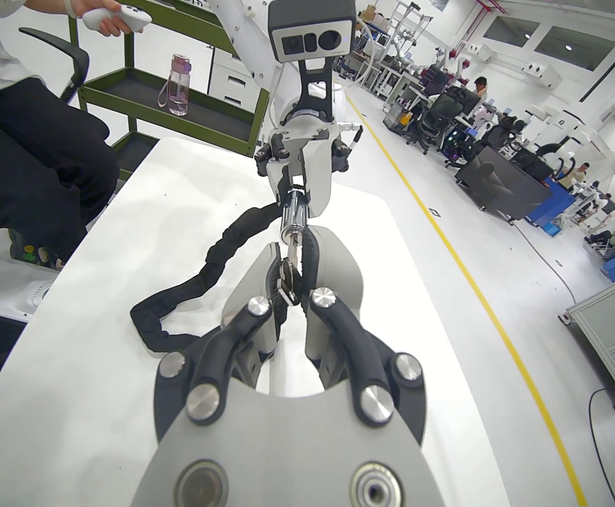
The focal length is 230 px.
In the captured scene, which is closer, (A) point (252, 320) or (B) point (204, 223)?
(A) point (252, 320)

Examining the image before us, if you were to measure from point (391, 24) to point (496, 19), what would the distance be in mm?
2524

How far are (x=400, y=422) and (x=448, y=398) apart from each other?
388 mm

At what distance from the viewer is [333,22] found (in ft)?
0.520

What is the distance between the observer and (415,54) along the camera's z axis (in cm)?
511.1

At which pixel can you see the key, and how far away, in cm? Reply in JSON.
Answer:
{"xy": [289, 268], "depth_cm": 11.1}

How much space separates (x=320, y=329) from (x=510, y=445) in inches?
67.50

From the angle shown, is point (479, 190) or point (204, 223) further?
point (479, 190)

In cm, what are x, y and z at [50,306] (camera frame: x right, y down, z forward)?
(-27.7, 6.9, 24.2)

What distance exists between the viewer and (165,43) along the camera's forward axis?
2.779 m

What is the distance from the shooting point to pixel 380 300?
409mm

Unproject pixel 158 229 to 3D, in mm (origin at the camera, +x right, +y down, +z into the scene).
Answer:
(-215, -24, 354)

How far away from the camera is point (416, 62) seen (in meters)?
5.150

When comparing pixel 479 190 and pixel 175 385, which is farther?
pixel 479 190

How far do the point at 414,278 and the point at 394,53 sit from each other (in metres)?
6.446

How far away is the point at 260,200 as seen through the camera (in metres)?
0.478

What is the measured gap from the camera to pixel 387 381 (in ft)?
0.207

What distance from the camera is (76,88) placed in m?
0.661
